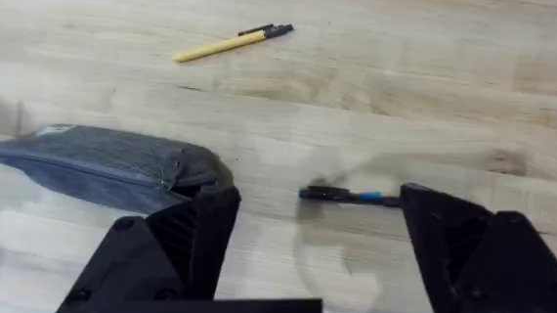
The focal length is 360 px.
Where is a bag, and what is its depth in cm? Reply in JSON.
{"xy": [107, 165], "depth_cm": 33.3}
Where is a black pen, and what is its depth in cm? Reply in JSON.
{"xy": [348, 195], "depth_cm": 39.5}
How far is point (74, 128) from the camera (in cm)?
39.0
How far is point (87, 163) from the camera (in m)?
0.33
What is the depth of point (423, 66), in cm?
39.8
